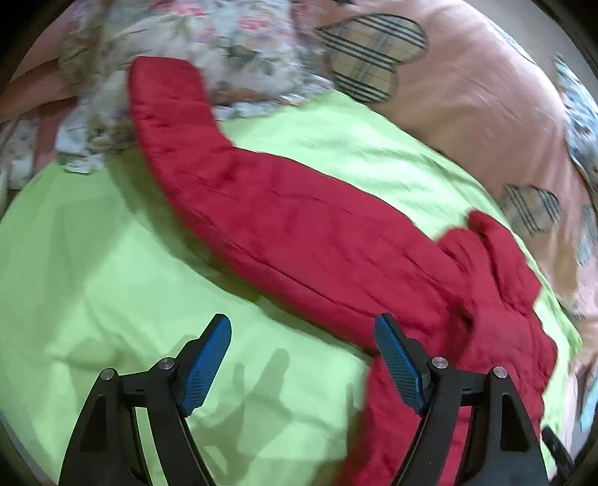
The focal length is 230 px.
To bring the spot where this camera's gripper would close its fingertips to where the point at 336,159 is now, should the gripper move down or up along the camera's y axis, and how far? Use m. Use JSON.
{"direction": "up", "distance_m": 0.141}

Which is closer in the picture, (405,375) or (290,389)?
(405,375)

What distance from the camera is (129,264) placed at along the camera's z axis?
0.155 metres

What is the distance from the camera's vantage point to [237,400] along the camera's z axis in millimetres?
131

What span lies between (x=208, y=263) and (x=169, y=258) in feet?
0.112

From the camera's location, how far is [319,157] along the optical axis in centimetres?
26.3

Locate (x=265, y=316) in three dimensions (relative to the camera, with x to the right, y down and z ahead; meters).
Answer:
(-0.025, 0.051, 0.169)

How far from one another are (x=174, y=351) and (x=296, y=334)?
0.299 feet

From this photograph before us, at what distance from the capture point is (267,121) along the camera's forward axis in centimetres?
27.9

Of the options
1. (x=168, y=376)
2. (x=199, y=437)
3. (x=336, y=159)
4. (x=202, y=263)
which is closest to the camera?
(x=168, y=376)

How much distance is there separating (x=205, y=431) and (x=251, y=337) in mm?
81

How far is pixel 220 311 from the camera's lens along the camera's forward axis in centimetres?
16.2

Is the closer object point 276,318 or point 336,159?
point 276,318

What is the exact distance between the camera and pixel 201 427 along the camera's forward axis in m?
0.114

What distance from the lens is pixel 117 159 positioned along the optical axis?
0.657 ft

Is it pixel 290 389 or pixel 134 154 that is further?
pixel 134 154

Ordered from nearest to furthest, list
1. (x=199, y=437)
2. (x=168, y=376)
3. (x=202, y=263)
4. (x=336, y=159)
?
(x=168, y=376), (x=199, y=437), (x=202, y=263), (x=336, y=159)

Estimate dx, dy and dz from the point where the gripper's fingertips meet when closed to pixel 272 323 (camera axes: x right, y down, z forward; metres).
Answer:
(-0.019, 0.021, 0.037)

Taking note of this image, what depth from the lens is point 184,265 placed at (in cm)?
17.1

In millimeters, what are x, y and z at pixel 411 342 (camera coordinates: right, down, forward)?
(45, 38, 81)

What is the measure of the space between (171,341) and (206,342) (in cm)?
8.3

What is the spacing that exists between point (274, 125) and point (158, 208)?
7.12 inches

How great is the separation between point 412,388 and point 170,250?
188mm

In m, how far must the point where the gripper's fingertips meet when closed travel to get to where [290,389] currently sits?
0.065

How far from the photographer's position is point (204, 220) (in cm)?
15.8

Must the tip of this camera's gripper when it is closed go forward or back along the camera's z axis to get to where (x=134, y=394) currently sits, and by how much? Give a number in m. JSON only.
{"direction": "back", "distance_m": 0.079}

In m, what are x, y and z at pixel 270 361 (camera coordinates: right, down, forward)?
(-0.020, 0.080, 0.152)
